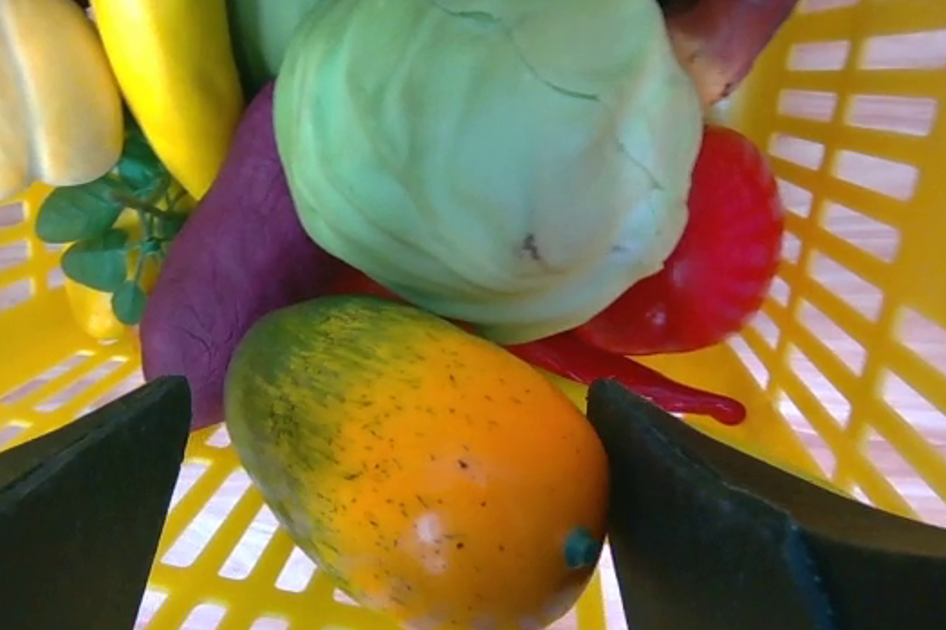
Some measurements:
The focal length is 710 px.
Relative to the red pepper located at (710,246), is the camera's pointing error a leftward one? Answer: yes
Were the photo reflected across its horizontal midline, where would the yellow banana end up, right or left? Answer: left
If the green cabbage were pushed straight away from the red pepper located at (710,246), which way would it move from the camera's view, left or right? Answer: left
If we cropped this photo down to only its right half, would the yellow banana still be in it? Answer: no
Suppose the yellow banana and the green-orange mango were shifted, keeping their distances from the camera, so it looked straight through both. Which would be at the back, the green-orange mango or the yellow banana? Answer: the yellow banana
If a photographer sorted just the green-orange mango and the yellow banana into near and far layers, would the yellow banana go in the background or the foreground? Answer: the background
